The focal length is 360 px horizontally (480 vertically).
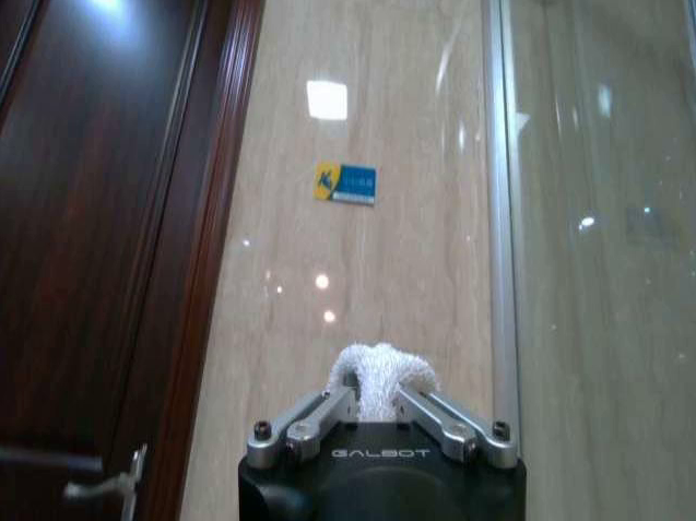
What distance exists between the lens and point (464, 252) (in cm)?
68.1

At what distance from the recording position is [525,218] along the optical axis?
2.334 ft

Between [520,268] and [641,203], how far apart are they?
30.2cm

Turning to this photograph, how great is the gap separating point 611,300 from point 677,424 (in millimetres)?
189

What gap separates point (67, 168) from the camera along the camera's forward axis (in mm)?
805

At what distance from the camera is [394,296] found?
0.657 m

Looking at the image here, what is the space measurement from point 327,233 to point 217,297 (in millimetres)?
221

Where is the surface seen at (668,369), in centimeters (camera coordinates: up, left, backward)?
(-15.4, -60.0, -66.0)

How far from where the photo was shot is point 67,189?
2.606ft

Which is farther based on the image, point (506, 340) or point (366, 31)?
point (366, 31)

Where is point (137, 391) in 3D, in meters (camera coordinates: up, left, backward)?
(-0.192, 0.412, -0.693)

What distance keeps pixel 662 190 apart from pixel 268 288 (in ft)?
2.703

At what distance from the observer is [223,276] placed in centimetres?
66.4

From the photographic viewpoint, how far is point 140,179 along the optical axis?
0.799 m

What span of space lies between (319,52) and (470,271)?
492mm

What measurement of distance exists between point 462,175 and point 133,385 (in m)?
0.725

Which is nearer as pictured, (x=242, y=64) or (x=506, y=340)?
(x=506, y=340)

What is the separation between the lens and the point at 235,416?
0.600m

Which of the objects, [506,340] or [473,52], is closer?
[506,340]

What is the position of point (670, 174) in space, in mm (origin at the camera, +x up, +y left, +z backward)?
(137, -684, -750)

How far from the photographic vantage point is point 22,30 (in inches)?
34.23
